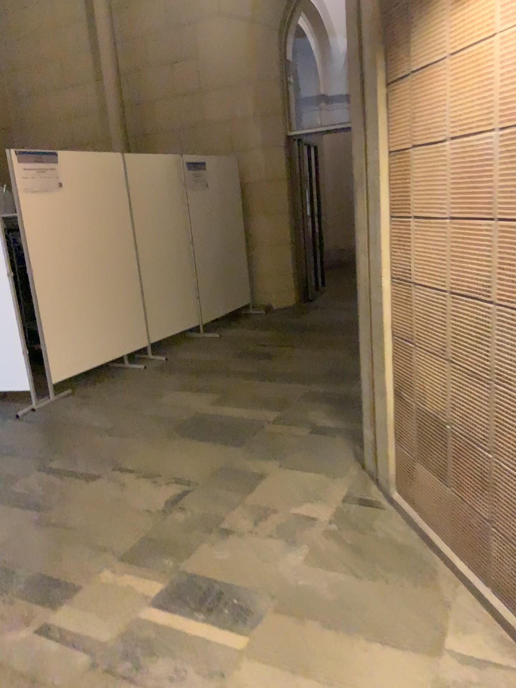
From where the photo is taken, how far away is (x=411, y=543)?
2.37 metres

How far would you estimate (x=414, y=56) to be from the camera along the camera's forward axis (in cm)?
201

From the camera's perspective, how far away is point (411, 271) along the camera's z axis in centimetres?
226

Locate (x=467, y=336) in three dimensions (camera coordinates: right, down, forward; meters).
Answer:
(0.71, 0.00, 1.92)

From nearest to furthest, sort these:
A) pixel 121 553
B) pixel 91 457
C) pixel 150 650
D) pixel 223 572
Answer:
pixel 150 650 → pixel 223 572 → pixel 121 553 → pixel 91 457

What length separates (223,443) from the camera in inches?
139

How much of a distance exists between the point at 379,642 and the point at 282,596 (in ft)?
1.31

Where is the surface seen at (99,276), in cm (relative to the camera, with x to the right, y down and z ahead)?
(-137, -52, 499)

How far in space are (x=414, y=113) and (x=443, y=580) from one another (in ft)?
5.64

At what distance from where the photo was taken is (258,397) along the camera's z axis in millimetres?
4254

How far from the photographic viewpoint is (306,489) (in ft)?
9.50

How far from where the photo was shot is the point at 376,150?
7.91ft

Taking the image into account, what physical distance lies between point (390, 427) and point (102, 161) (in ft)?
11.9

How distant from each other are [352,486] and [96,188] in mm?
3458

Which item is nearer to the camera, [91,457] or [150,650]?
[150,650]

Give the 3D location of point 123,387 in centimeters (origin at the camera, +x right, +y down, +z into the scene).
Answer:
(-111, 42, 477)

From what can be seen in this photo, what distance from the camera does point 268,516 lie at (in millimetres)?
2680

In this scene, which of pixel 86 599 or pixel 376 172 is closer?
pixel 86 599

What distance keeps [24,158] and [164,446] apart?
2369 millimetres

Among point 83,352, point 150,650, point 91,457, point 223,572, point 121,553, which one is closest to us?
point 150,650

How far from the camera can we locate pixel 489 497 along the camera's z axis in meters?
1.91

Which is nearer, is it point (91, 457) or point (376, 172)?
point (376, 172)

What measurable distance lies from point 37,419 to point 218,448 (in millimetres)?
1603
